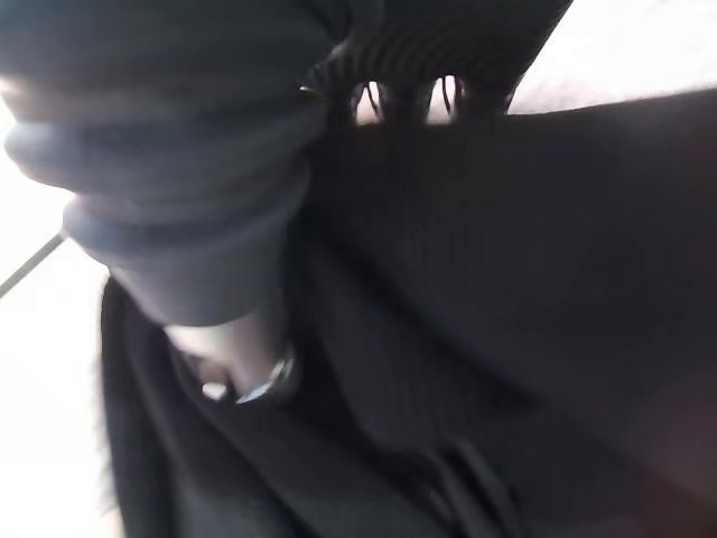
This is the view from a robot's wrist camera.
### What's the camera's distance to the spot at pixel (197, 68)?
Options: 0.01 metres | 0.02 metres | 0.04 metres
0.04 metres

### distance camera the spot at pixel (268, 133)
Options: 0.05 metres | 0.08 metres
0.05 metres

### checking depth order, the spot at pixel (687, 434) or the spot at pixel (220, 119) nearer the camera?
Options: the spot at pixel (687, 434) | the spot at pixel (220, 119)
the spot at pixel (220, 119)

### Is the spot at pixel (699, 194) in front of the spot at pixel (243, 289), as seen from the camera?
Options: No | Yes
No

